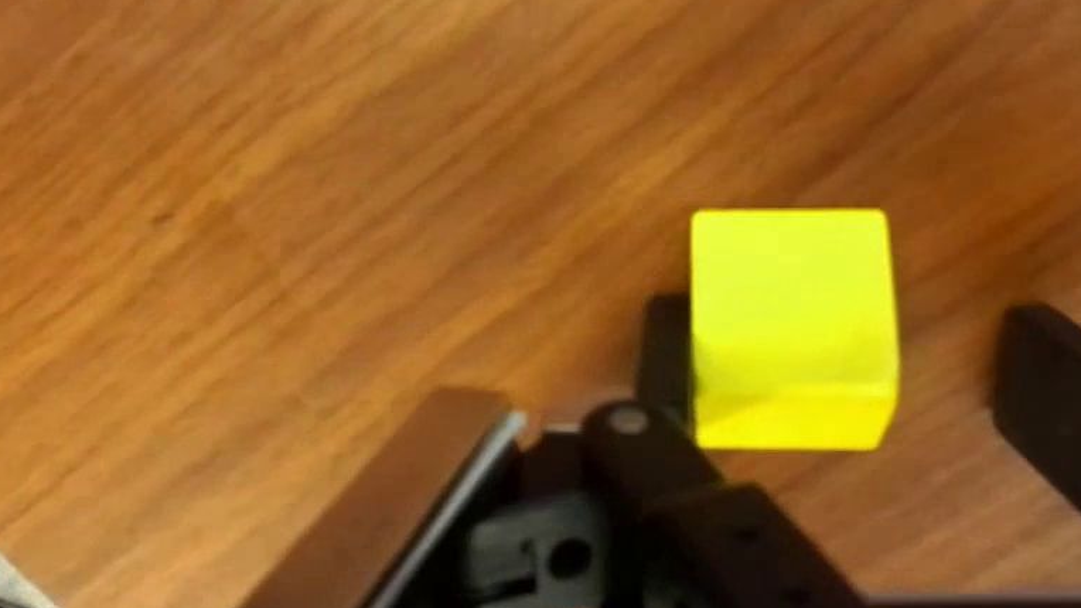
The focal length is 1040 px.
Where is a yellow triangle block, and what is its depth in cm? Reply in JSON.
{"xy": [793, 320], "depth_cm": 15.4}
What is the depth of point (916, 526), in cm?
18.2
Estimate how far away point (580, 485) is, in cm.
11.8
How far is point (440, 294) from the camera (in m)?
0.172
